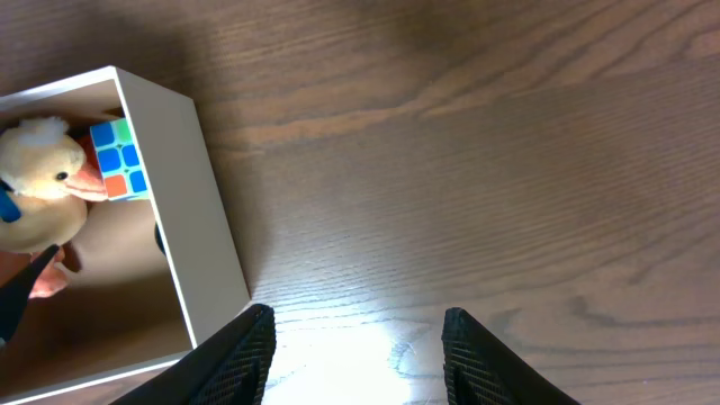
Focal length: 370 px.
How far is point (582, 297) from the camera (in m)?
0.316
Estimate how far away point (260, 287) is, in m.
0.325
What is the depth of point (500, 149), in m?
0.310
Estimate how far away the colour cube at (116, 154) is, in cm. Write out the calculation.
Physical size ≈ 5.7 cm
Edges: (107, 123), (130, 199)
Size in the image = √((130 - 107)² + (199 - 123)²) = 79 px
Distance = focal length · physical size / size in the image = 370 · 5.7 / 79 = 26.7 cm
